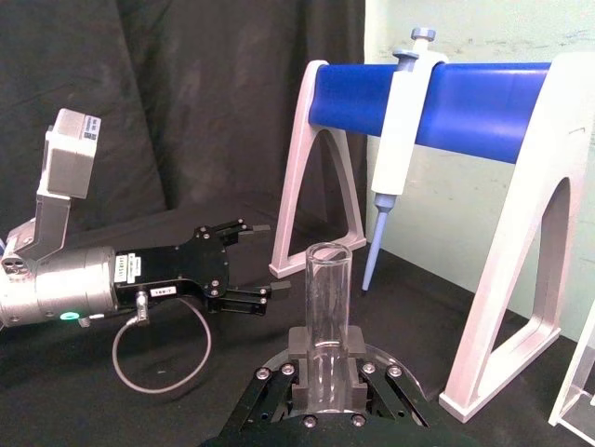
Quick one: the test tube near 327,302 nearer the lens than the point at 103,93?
yes
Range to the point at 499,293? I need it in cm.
The point at 499,293 sits about 27 centimeters away.
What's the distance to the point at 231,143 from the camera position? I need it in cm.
76 centimeters from the camera.
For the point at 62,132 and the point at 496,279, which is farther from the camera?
The point at 496,279, I'd say.
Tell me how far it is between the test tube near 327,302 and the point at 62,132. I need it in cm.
Somewhere around 19 centimeters.
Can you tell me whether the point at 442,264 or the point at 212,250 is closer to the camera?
The point at 212,250 is closer.
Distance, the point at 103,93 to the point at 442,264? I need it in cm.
roughly 77 centimeters
